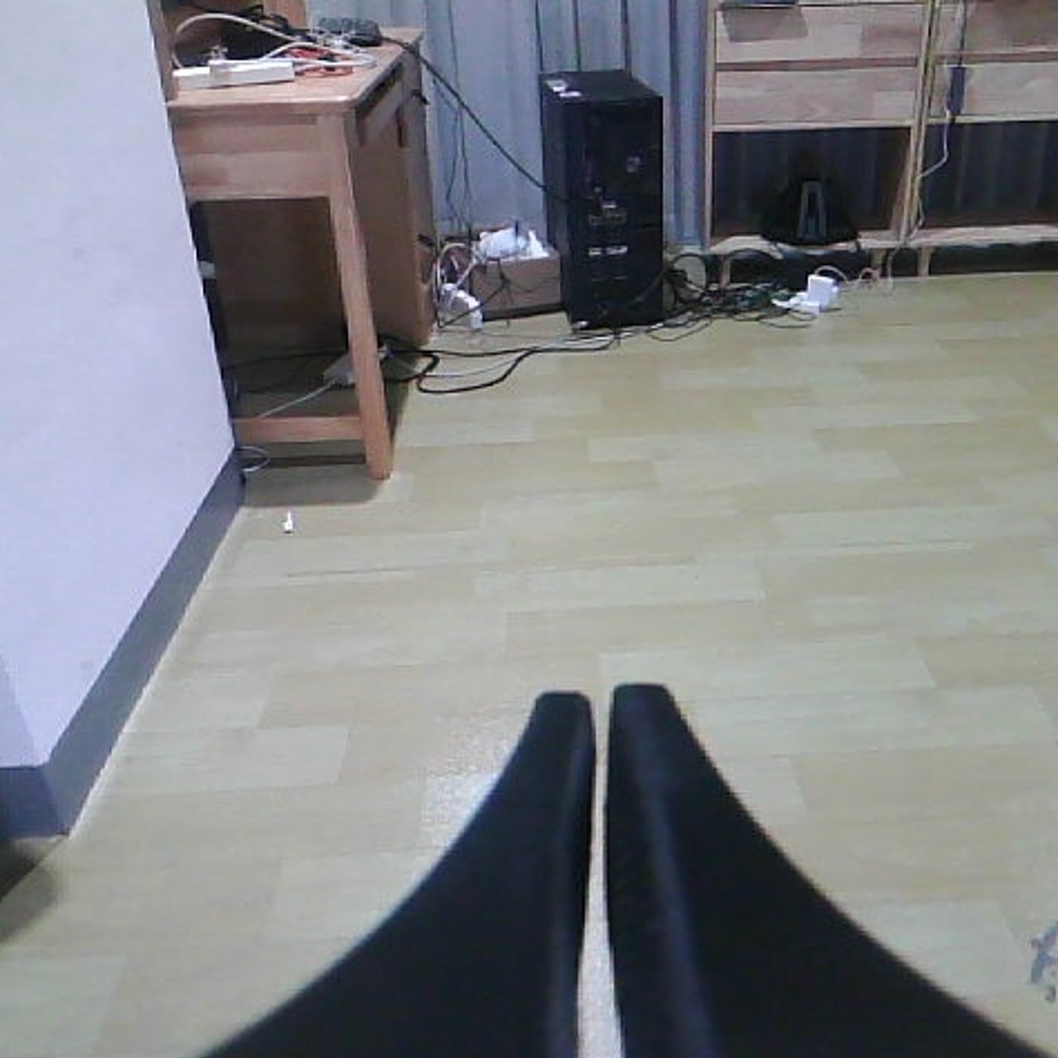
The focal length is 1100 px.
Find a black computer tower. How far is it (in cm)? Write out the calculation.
Pixel: (599, 112)
Edges: (601, 72), (601, 324)
Size in pixels = 324 - 72 = 252 px
Physical size ≈ 66.0 cm
Distance = focal length · physical size / size in pixels = 1100 · 66.0 / 252 = 288.1 cm
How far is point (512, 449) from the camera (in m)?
2.295
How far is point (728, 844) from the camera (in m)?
0.085
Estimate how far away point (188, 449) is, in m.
1.838
